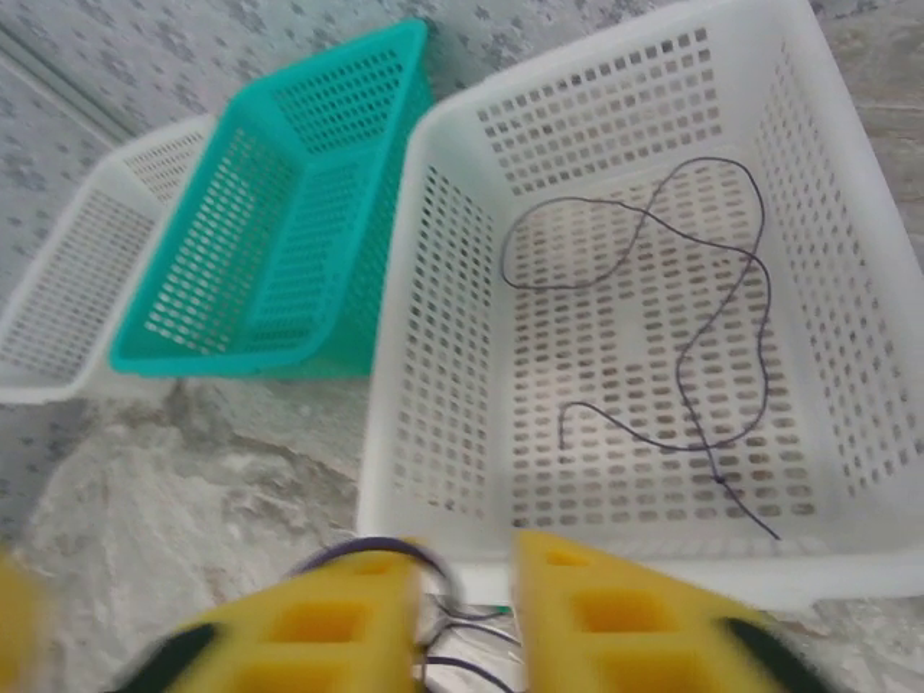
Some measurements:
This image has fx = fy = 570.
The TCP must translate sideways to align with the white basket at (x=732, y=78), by 17.9 centimeters right.
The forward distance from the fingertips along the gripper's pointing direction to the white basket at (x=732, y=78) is 34.1 centimeters.
